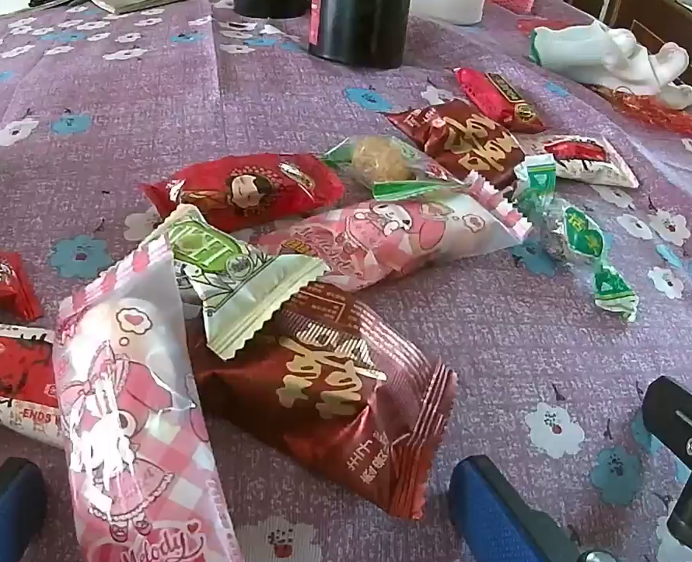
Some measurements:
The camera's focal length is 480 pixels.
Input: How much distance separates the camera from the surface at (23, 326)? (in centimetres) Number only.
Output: 12.0
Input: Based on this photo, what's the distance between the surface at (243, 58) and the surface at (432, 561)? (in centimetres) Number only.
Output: 25.8
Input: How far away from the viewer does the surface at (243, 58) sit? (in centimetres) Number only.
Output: 25.1
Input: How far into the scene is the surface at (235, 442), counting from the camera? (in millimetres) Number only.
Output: 112
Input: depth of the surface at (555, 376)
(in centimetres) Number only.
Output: 14.3
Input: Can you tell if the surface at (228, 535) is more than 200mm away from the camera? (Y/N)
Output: N
